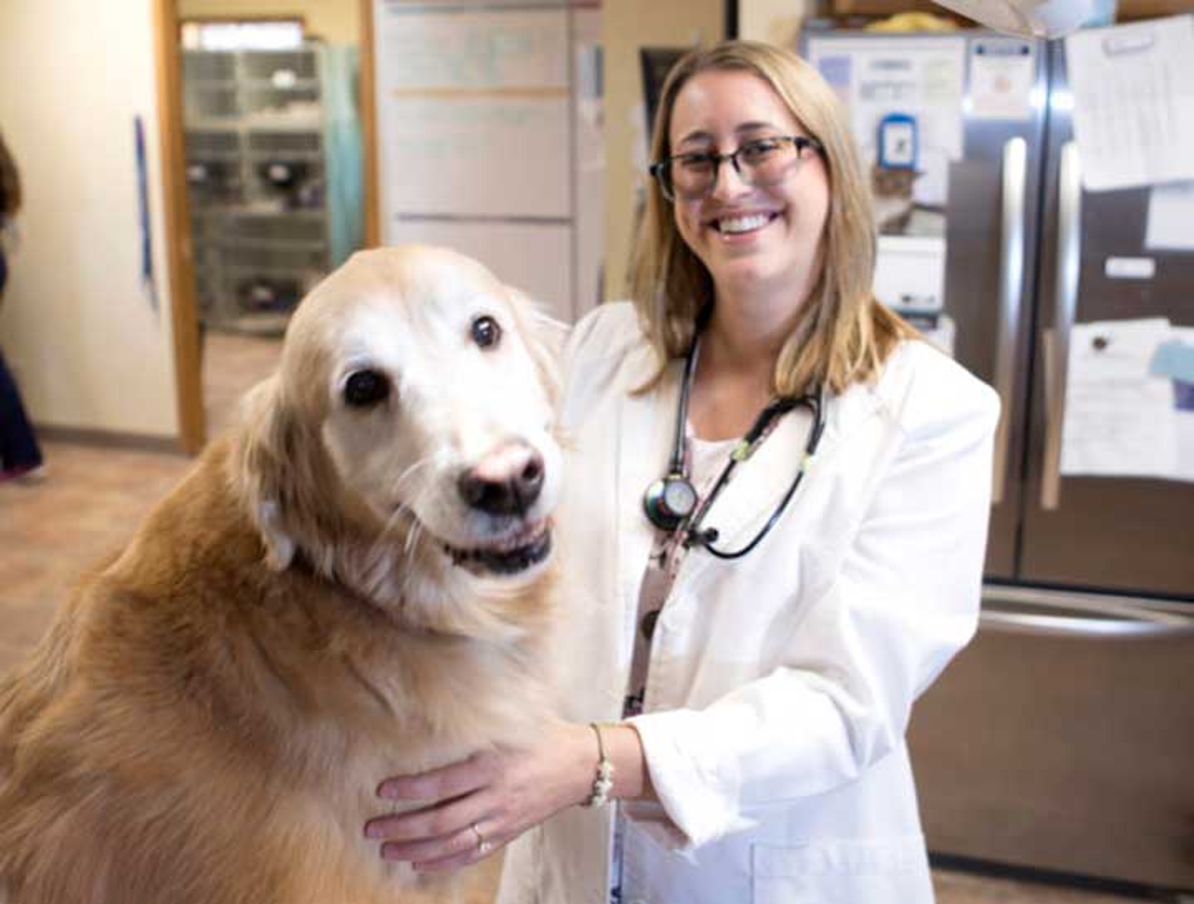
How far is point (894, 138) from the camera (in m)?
2.43
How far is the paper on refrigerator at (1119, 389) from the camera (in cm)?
238.5
